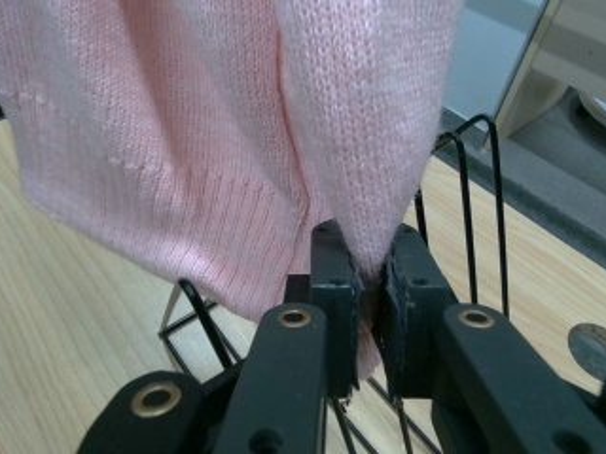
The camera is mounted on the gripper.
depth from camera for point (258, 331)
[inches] 3in
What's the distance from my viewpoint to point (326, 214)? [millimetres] 116mm
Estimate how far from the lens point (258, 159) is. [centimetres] 12cm
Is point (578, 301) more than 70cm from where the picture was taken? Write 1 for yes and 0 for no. 0
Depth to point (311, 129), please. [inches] 3in
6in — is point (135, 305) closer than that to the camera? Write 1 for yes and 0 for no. 0
